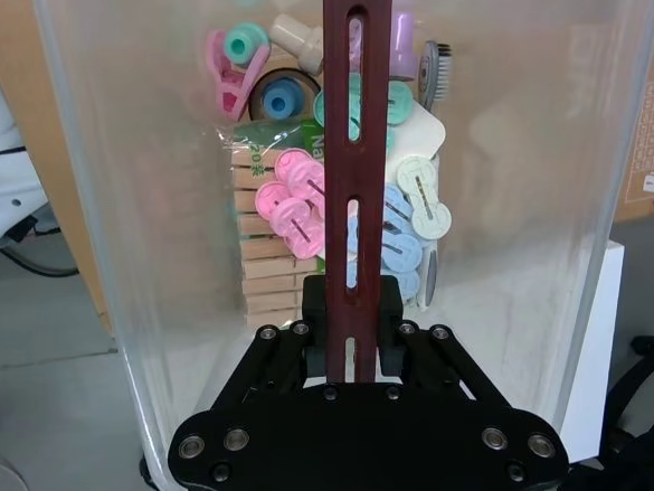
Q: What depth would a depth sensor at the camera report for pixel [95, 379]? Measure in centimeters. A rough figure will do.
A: approx. 100 centimeters
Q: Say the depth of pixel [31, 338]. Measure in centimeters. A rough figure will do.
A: approx. 94 centimeters
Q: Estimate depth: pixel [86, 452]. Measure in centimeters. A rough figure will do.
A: approx. 107 centimeters
